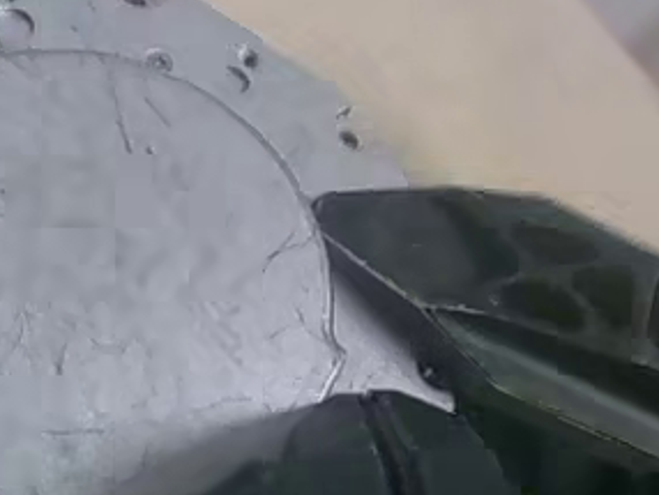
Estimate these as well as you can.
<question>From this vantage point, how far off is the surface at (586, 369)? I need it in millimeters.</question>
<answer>107 millimeters</answer>
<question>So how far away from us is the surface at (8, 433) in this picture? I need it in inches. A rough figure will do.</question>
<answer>4 inches</answer>
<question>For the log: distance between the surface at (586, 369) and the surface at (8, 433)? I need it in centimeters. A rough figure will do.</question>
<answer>7 centimeters</answer>
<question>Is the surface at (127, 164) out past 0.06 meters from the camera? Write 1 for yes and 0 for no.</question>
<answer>1</answer>
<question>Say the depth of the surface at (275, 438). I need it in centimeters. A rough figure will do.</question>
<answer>10 centimeters</answer>
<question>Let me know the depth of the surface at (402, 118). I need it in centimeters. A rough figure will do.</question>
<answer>30 centimeters</answer>
